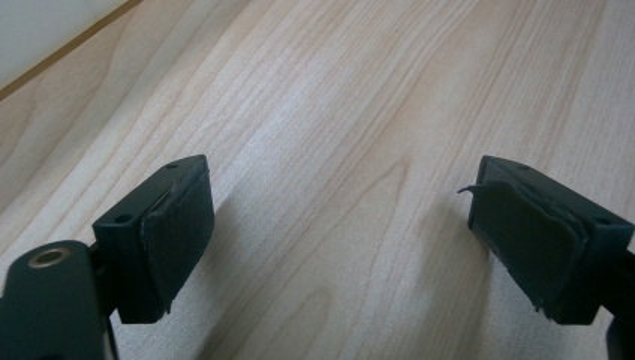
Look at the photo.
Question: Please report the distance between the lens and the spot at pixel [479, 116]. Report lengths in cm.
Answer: 11.7

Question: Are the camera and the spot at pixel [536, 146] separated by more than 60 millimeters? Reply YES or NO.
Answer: YES

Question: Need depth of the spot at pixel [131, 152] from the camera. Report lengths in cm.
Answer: 11.1

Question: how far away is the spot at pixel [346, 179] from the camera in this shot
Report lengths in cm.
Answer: 10.7

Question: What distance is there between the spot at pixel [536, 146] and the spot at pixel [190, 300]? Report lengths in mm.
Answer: 122

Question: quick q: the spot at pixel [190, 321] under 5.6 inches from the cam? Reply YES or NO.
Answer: YES

